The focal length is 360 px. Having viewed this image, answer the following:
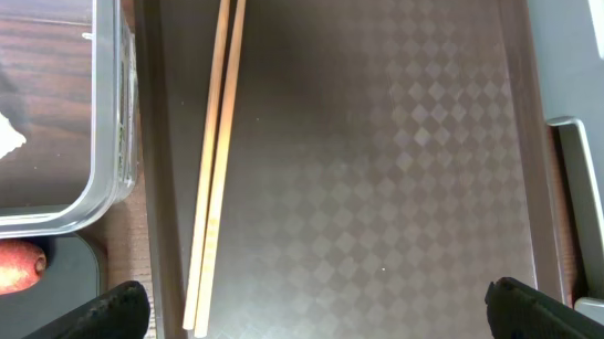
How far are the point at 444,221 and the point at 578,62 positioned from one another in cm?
17.2

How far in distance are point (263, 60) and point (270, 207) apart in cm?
10.1

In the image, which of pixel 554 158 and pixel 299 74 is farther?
pixel 554 158

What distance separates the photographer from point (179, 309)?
0.727 ft

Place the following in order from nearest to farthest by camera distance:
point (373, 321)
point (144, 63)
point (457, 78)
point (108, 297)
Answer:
point (108, 297) < point (144, 63) < point (373, 321) < point (457, 78)

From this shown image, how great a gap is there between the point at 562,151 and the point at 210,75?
295 mm

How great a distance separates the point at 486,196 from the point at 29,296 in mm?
314

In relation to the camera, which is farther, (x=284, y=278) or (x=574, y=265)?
(x=574, y=265)

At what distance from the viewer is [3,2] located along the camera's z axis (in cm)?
21.9

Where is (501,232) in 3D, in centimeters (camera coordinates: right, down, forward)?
(16.2, 5.1, 28.2)

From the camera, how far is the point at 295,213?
24.5 cm

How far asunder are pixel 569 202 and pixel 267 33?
11.28 inches

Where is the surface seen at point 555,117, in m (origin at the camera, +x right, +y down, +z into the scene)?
(0.214, -0.044, 0.290)

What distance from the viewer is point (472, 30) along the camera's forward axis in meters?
0.29

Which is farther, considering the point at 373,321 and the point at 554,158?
the point at 554,158

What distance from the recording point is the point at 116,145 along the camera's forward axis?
5.39 inches

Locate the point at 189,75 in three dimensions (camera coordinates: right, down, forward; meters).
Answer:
(-0.073, -0.061, 0.236)

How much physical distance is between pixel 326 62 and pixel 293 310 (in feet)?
0.57

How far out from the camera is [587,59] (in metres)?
0.27

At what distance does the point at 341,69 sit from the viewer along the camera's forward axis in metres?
0.26

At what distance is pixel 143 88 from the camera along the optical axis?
225 mm

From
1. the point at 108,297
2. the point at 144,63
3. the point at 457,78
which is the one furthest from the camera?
the point at 457,78

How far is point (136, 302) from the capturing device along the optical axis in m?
0.09
